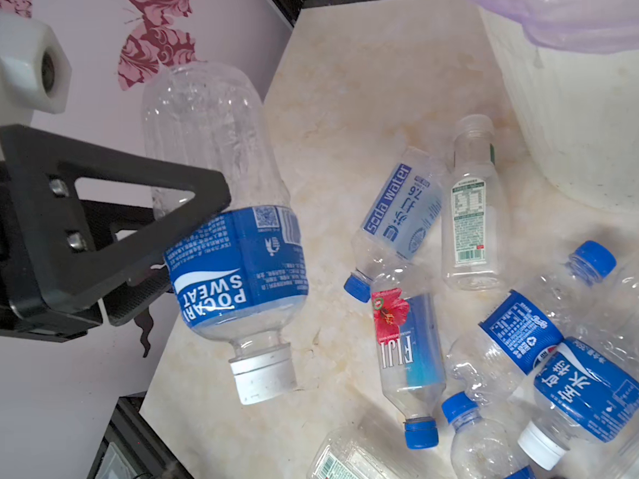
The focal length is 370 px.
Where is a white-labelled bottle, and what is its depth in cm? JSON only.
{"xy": [359, 478], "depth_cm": 33.1}
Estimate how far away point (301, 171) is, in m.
0.541
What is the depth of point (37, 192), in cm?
13.4
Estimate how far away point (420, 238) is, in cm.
39.5
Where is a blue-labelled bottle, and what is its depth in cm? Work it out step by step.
Location: (500, 350)
Edges: (465, 386), (604, 247)
Size in pixels = sqrt((604 - 465)^2 + (386 - 247)^2) = 197 px
True size: about 15.3 cm
Depth = focal length * true size / size in pixels = 370 * 15.3 / 197 = 28.7 cm
